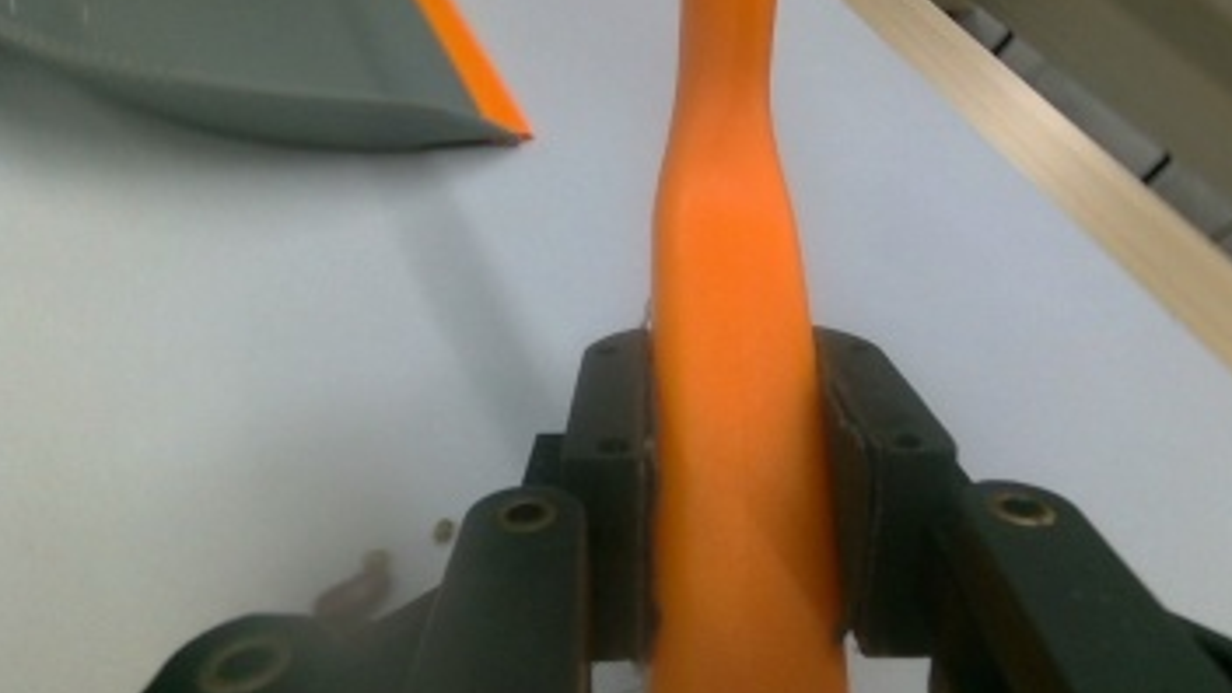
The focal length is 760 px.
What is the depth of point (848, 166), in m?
0.279
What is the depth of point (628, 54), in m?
0.292
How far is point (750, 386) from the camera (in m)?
0.089
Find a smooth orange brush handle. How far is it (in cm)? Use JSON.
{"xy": [747, 691], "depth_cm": 7.6}
